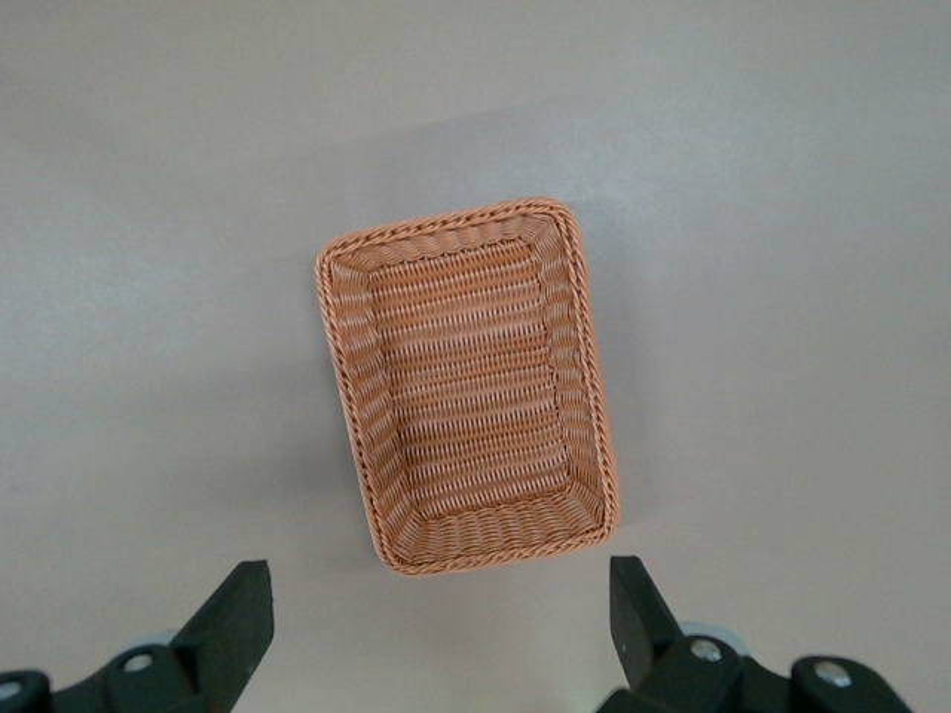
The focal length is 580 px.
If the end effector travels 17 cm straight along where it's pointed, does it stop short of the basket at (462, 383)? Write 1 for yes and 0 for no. 1
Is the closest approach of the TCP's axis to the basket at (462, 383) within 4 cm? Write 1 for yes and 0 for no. 1
